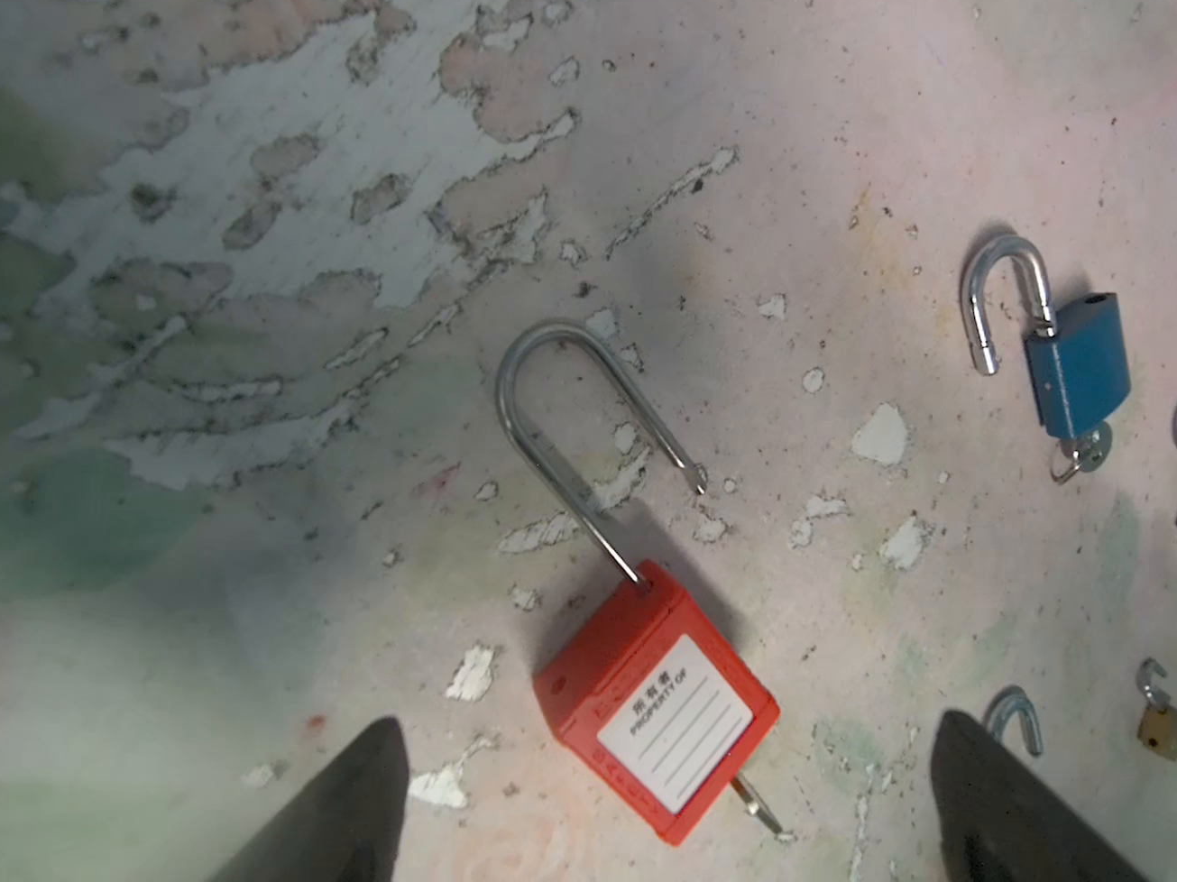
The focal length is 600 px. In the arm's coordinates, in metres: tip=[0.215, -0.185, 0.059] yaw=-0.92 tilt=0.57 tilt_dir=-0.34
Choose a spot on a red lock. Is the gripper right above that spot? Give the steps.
Red lock: pixel (657, 723)
Where the gripper would land: (546, 590)
Gap right in the image ≈ 0.017 m
Gap up in the image ≈ -0.023 m
Image right, in the arm's axes = (cos(yaw), sin(yaw)) = (cos(-0.92), sin(-0.92)) = (0.606, -0.796)
Image up, in the arm's axes = (-sin(yaw), cos(yaw)) = (0.796, 0.606)
Move = gap right * image right + gap up * image up = 0.017 * (0.606, -0.796) + (-0.023) * (0.796, 0.606) = (-0.008, -0.027) m
Goal = tip + move = (0.215, -0.185) + (-0.008, -0.027) = (0.207, -0.212) m
Length of the move = sqrt((-0.008)^2 + (-0.027)^2) = 0.028 m
Lined up (within 0.02 m)? 0.028 >= 0.02, so no
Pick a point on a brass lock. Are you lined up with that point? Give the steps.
Brass lock: pixel (1163, 723)
Where the gripper would land: (546, 590)
Gap right in the image ≈ 0.272 m
Gap up in the image ≈ -0.113 m
Image right, in the arm's axes = (cos(yaw), sin(yaw)) = (cos(-0.92), sin(-0.92)) = (0.606, -0.796)
Image up, in the arm's axes = (-sin(yaw), cos(yaw)) = (0.796, 0.606)
Move = gap right * image right + gap up * image up = 0.272 * (0.606, -0.796) + (-0.113) * (0.796, 0.606) = (0.075, -0.285) m
Goal = tip + move = (0.215, -0.185) + (0.075, -0.285) = (0.290, -0.470) m
Length of the move = sqrt(0.075^2 + (-0.285)^2) = 0.295 m
Lined up (within 0.02 m)? 0.295 >= 0.02, so no
